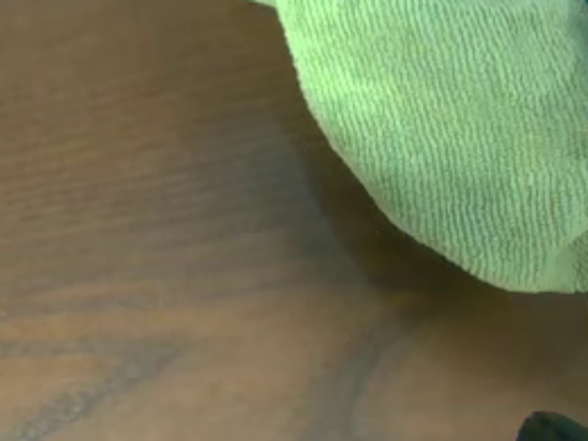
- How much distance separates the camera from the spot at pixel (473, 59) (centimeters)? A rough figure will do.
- 20 cm
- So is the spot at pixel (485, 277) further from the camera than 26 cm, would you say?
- no
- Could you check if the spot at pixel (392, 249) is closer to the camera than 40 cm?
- yes
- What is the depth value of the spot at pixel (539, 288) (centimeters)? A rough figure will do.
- 22 cm
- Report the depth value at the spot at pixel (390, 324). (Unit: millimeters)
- 241 mm
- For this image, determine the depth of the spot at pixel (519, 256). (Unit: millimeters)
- 205 mm
